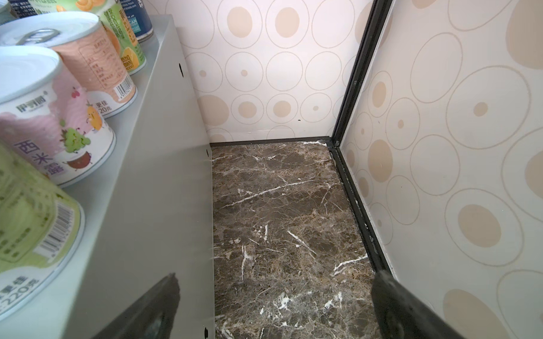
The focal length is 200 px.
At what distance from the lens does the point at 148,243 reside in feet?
0.60

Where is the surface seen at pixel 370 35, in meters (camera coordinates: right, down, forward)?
(0.242, -0.304, 0.479)

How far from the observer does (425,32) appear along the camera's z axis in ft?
1.17

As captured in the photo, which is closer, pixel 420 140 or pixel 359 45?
pixel 420 140

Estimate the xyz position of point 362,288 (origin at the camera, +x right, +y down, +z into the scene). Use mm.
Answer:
(196, 239, 417)

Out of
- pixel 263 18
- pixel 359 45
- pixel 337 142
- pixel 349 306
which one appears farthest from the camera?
pixel 337 142

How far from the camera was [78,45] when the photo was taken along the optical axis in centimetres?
15.8

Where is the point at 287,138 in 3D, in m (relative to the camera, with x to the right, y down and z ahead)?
(0.058, -0.102, 0.703)

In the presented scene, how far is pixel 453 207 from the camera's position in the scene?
0.32m

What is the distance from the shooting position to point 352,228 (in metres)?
0.50

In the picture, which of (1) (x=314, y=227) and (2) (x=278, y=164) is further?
(2) (x=278, y=164)

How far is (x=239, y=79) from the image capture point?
1.858ft

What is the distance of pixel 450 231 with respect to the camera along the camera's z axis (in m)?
0.33

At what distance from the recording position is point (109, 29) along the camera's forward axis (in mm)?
216

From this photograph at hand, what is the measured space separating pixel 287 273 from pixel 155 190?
33.4cm

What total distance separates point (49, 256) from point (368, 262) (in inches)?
19.93

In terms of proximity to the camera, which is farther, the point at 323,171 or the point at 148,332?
the point at 323,171

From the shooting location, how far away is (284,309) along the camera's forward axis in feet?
1.29

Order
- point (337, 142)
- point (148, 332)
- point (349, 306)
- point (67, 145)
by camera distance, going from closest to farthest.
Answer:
point (148, 332), point (67, 145), point (349, 306), point (337, 142)

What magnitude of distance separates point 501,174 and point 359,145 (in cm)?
36.8

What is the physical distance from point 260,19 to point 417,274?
0.64 meters

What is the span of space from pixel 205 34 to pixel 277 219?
457mm

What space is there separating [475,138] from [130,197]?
437 millimetres
